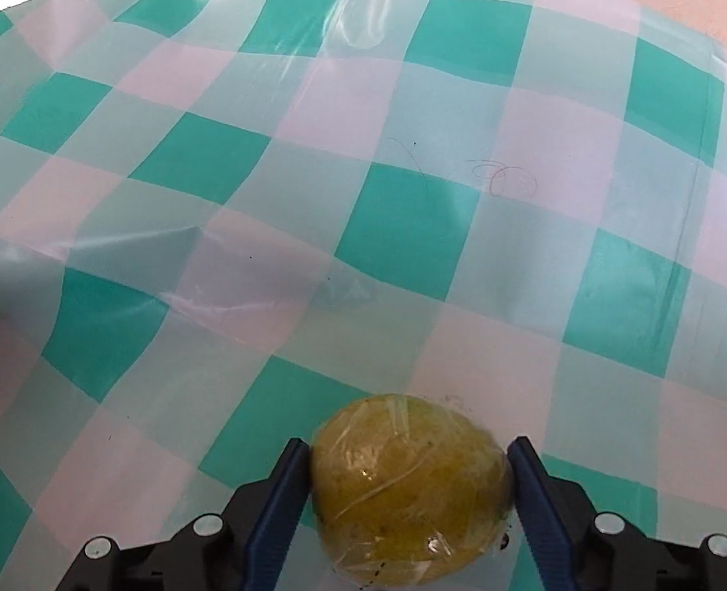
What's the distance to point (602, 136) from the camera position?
0.156 m
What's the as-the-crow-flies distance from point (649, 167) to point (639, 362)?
0.095 m
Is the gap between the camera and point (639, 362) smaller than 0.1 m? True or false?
False
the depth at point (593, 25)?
0.149 m
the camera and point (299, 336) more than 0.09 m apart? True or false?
True
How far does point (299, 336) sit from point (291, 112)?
0.123 m
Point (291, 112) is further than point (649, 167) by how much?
0.053 m
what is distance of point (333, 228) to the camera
0.194 m
